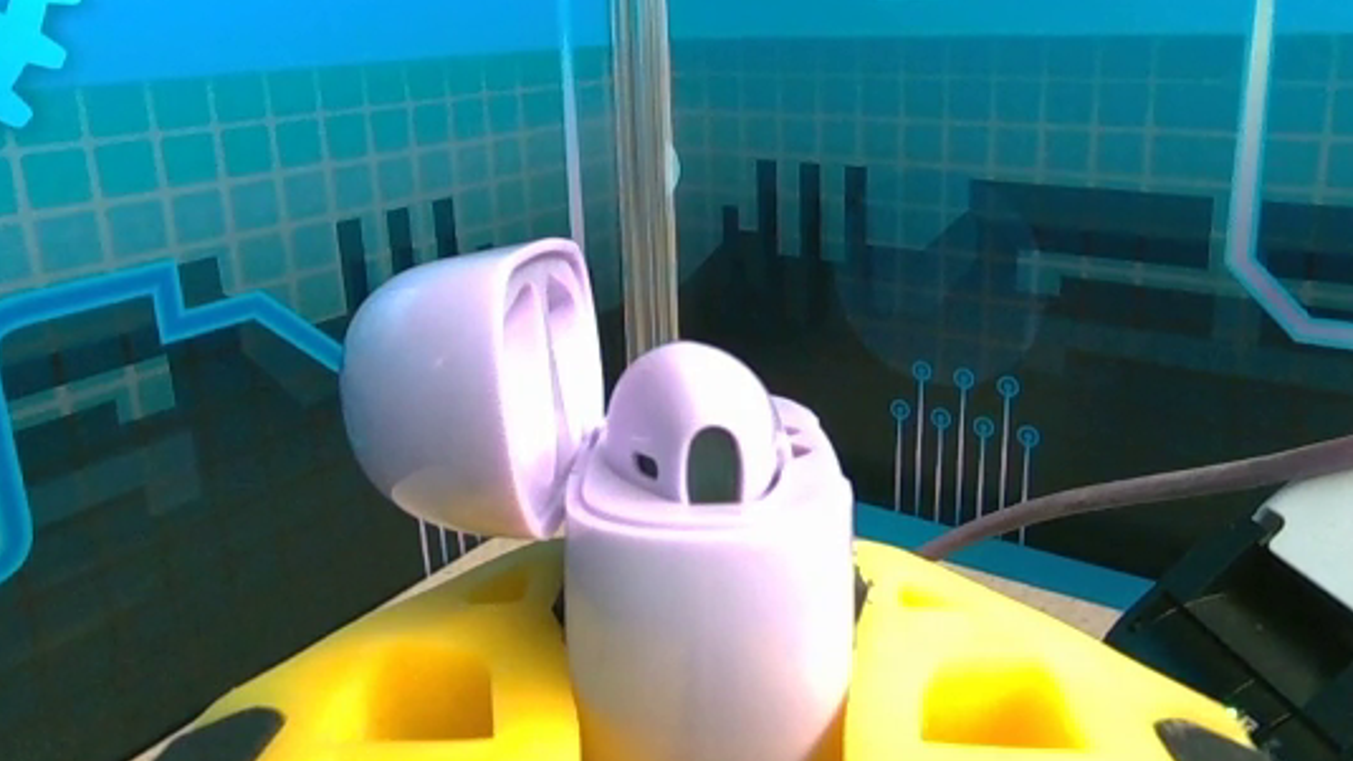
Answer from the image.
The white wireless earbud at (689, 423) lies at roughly 63 millimeters from the camera.
